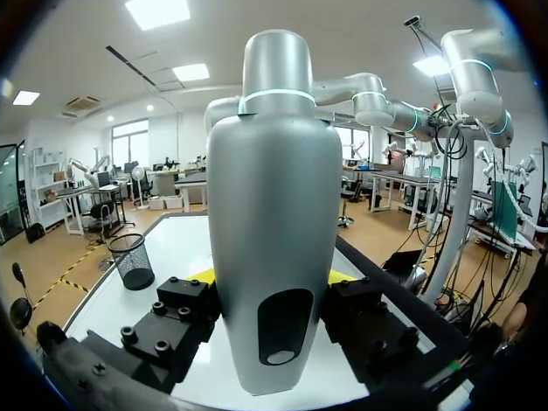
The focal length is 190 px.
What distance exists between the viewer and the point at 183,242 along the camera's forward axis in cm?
50.0

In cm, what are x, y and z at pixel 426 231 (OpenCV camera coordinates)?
(239.9, 42.4, 214.4)

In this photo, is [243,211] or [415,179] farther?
[415,179]

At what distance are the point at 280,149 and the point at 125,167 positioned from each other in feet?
20.695

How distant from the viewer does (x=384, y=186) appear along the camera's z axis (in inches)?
204.37

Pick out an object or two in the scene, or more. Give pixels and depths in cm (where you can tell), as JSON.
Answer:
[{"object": "black mesh basket", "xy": [131, 261]}, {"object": "glossy whiteboard", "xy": [181, 246], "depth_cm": 48.0}, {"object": "smooth grey bottle-shaped probe", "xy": [271, 260], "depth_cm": 6.7}]

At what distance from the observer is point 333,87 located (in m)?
0.519

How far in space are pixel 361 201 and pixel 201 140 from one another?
4565 mm

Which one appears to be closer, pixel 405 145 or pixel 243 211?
pixel 243 211

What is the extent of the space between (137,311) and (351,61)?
3.525m

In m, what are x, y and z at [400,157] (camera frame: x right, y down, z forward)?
(4.165, -1.534, 4.885)

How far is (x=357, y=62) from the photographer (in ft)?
6.993

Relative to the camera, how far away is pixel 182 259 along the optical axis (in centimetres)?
41.2

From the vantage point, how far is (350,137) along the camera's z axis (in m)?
5.230

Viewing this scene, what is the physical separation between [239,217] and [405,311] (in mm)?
339

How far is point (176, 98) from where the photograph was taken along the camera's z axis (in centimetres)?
336.9

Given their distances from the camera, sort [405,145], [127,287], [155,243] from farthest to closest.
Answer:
1. [405,145]
2. [155,243]
3. [127,287]

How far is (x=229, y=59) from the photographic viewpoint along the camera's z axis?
220.2 centimetres
